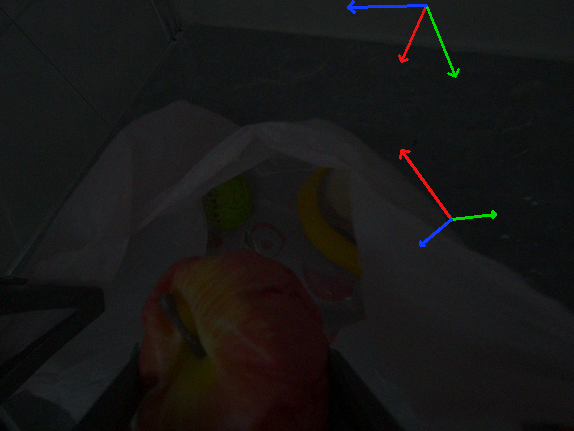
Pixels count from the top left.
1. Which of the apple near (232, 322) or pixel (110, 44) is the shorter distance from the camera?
apple near (232, 322)
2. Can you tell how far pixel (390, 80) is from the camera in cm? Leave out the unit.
43.1
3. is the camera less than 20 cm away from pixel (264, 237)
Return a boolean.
False
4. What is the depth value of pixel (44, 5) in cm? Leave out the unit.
36.0
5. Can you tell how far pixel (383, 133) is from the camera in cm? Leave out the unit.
39.5
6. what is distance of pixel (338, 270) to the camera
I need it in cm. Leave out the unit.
32.6
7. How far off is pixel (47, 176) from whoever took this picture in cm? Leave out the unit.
43.6
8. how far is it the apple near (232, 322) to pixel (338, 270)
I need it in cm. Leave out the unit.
27.1
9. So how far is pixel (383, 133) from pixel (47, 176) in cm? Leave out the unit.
61.3
